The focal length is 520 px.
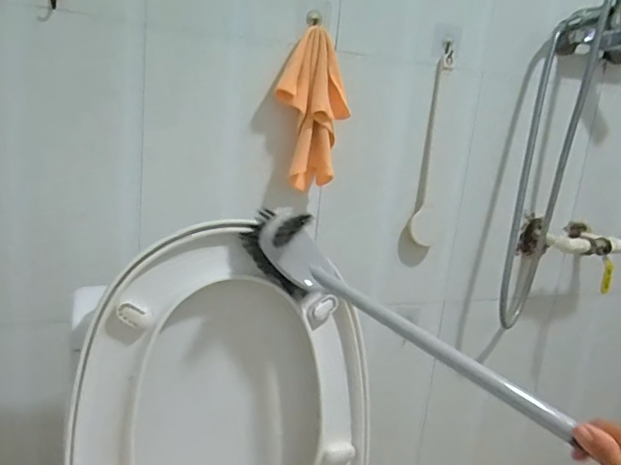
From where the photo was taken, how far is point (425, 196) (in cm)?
95.3

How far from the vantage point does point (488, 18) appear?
3.061ft

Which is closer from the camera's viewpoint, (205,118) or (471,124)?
(205,118)

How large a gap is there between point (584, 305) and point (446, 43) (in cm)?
65.0

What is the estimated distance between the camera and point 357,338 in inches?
24.46

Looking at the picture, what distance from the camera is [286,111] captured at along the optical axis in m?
0.83

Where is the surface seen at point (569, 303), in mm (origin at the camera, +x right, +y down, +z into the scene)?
(558, 154, 1145)

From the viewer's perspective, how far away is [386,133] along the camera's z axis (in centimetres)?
90.2

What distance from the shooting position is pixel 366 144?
89.9 cm

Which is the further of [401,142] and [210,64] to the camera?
[401,142]

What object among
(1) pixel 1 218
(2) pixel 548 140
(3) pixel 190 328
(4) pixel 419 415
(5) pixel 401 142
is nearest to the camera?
(3) pixel 190 328

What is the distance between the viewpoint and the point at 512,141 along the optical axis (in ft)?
3.27

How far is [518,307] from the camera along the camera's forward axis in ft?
3.53

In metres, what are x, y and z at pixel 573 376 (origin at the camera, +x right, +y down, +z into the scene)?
(0.573, 0.315, 1.160)

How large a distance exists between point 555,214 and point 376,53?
48.6cm

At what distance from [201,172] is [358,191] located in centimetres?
28.2

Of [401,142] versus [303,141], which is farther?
[401,142]

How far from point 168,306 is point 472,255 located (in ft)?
2.23

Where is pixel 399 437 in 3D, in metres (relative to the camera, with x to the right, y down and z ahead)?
(0.197, 0.459, 1.167)

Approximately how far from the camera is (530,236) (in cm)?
106.0

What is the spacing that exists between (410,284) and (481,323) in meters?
0.18

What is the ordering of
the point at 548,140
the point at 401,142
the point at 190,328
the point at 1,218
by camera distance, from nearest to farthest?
the point at 190,328 < the point at 1,218 < the point at 401,142 < the point at 548,140

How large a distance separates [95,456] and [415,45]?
2.518 ft
